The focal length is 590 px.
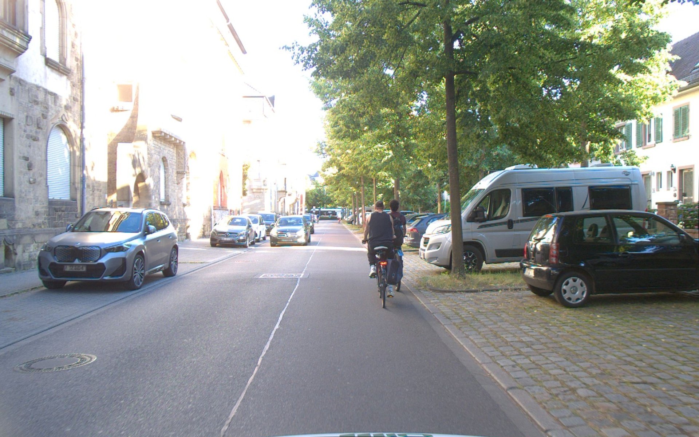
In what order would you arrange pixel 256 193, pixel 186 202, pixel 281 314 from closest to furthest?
pixel 281 314 → pixel 186 202 → pixel 256 193

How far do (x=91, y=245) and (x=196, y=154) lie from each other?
21.7m

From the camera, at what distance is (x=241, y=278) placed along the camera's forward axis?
525 inches

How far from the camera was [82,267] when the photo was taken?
36.7 ft

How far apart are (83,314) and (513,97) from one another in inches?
331

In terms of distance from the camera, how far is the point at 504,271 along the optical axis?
13.1m

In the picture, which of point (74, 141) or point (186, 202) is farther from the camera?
point (186, 202)

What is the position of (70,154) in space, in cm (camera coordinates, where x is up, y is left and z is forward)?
(178, 878, 1816)

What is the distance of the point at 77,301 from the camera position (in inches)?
403

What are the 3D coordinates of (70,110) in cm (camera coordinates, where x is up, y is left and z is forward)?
(300, 853, 1763)

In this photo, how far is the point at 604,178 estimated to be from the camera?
1417 cm

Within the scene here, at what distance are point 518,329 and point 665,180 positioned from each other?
24986 millimetres

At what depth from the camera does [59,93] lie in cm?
1701

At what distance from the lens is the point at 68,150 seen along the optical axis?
17.9 meters

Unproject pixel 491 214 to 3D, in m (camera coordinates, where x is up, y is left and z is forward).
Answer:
(0.01, -3.69, 15.88)

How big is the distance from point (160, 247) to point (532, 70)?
912 cm

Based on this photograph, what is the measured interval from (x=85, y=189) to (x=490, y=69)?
13497 millimetres

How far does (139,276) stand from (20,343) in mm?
4929

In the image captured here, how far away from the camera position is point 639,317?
26.3 ft

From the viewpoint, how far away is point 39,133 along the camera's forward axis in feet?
51.6

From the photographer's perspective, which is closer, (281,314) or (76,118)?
(281,314)

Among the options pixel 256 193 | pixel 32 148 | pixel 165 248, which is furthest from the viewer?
pixel 256 193

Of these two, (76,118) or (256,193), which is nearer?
(76,118)
